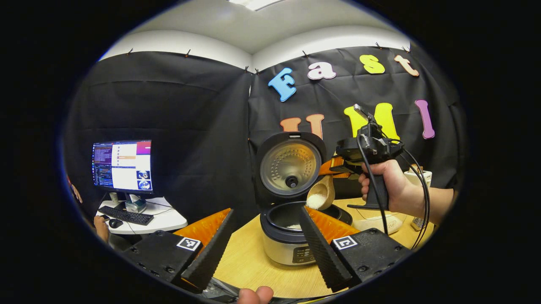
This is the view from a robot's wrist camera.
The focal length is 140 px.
How do the spot at pixel (195, 72) and the spot at pixel (287, 210) compare, which is closer to the camera? -> the spot at pixel (287, 210)
Distance of the spot at pixel (304, 196) from the lens (inches)? -> 16.1 in
Please tell me the depth of the spot at pixel (297, 240) as seen from the camera. Measure in inches. -> 7.7 in
Quick one: the spot at pixel (224, 104) nearer the lens than the spot at pixel (206, 185)? (yes/no) -> no
How far away from the viewer does the spot at pixel (211, 170) sit (inches)? -> 33.2 in
How far do you reckon the spot at pixel (304, 196) is from the spot at pixel (287, 210) (inches)? -> 3.1 in
